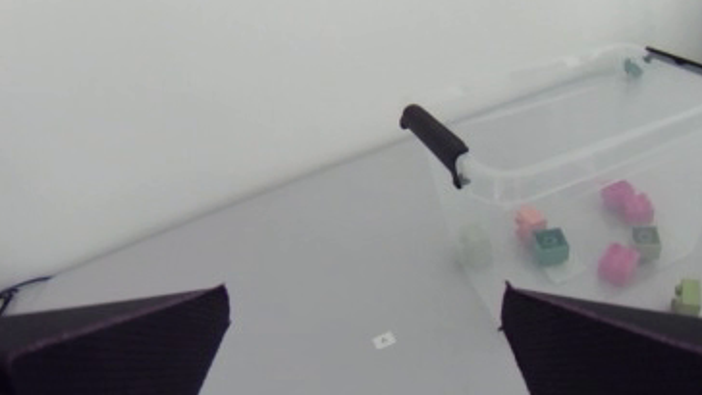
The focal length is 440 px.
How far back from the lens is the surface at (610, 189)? 25.8 cm
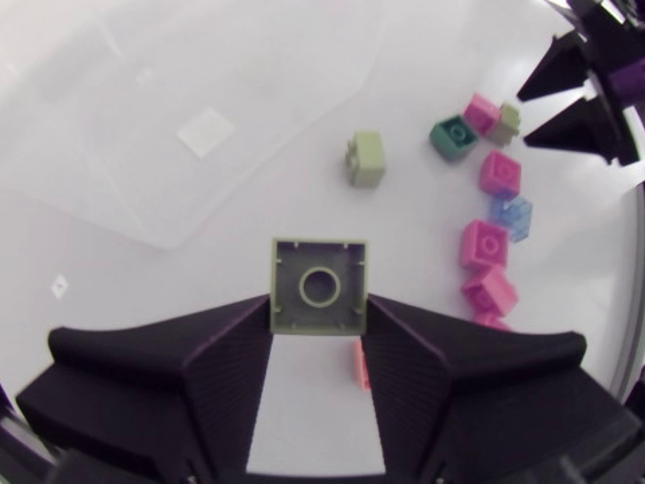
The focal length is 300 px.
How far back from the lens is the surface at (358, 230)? 21.6 cm
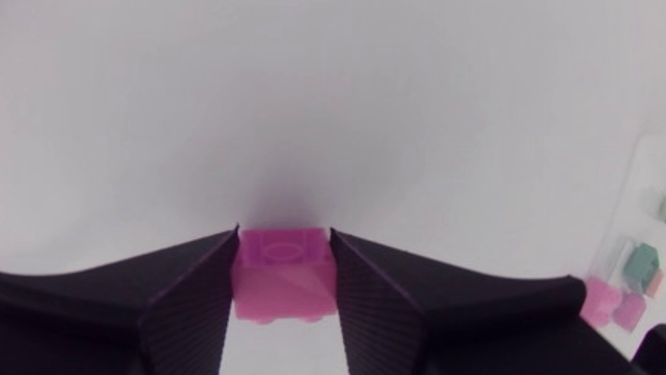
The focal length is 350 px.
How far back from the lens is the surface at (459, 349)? 4.4 cm
